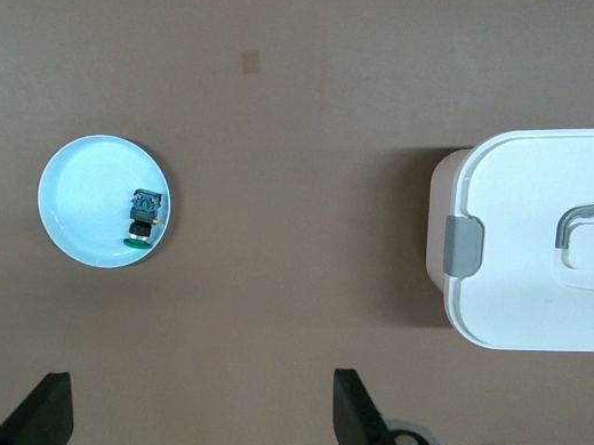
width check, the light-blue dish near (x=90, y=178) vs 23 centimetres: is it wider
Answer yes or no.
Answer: no
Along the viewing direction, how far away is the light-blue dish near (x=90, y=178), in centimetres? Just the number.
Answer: 61.3
